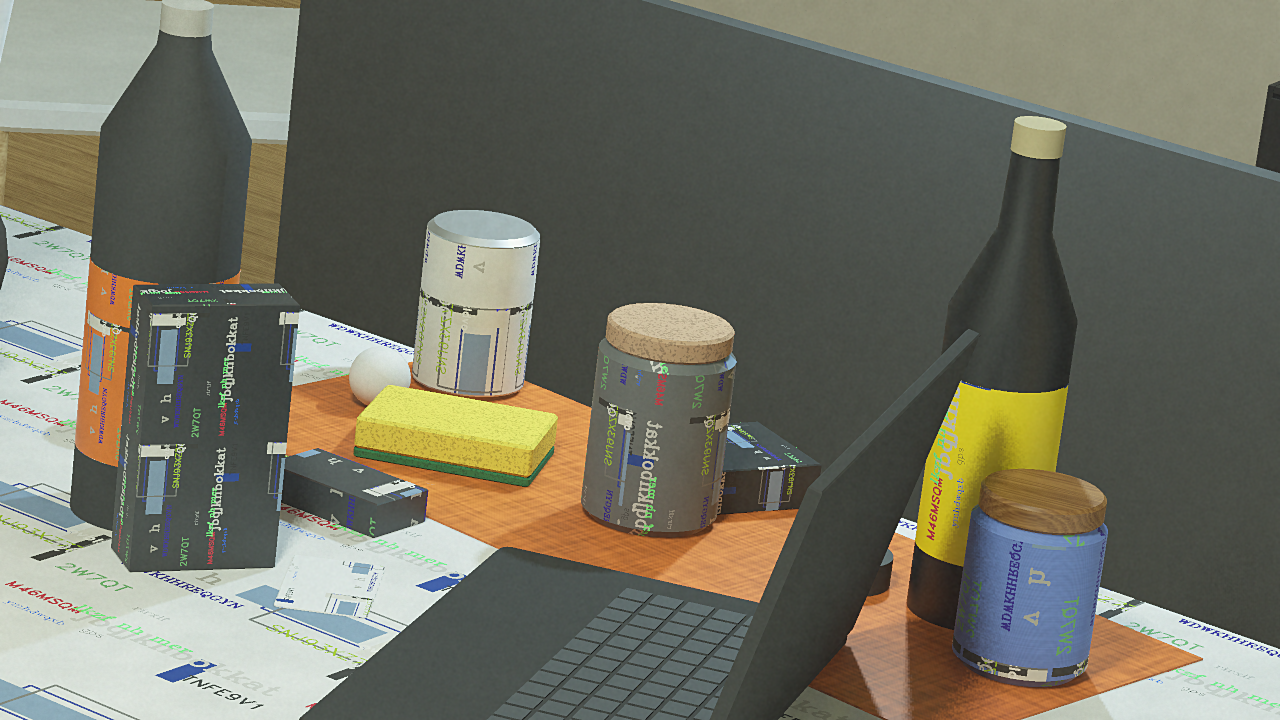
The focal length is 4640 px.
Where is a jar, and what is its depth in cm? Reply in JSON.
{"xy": [1031, 578], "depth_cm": 262.1}
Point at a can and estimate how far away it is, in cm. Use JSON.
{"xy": [475, 304], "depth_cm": 300.0}
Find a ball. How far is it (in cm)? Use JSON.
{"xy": [377, 372], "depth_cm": 296.5}
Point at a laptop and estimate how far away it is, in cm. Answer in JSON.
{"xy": [656, 630], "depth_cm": 263.2}
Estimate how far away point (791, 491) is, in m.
2.886
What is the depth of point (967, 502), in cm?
269.8
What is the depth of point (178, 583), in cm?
265.3
